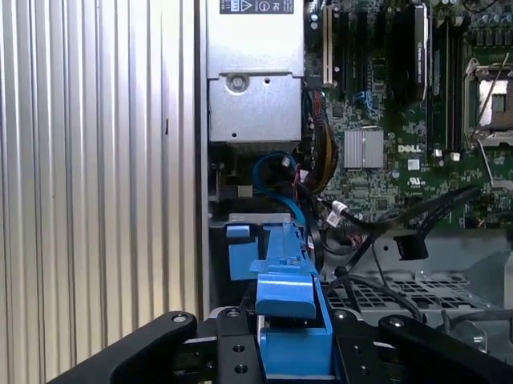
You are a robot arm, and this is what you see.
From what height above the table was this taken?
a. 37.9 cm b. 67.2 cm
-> a.
